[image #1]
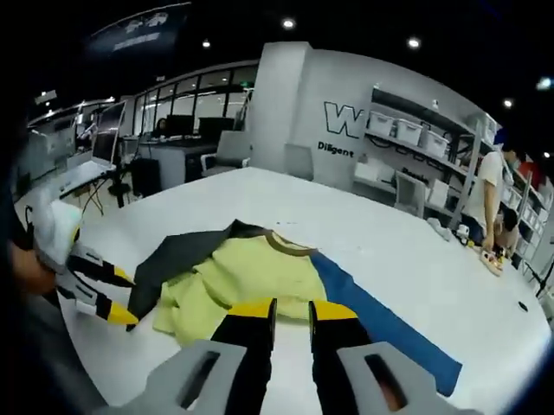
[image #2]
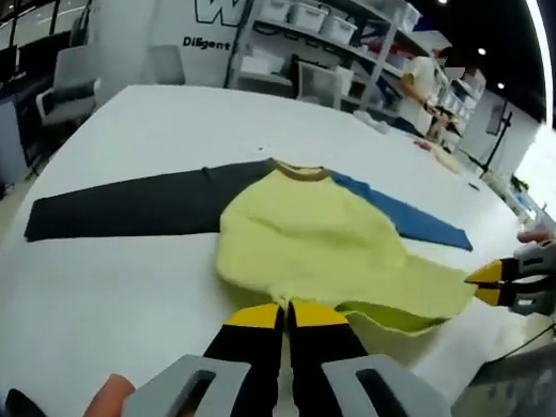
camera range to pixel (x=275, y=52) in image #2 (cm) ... 213
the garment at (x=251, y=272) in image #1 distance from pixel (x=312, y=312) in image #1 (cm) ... 23
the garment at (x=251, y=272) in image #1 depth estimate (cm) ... 31
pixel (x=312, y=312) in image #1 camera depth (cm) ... 9
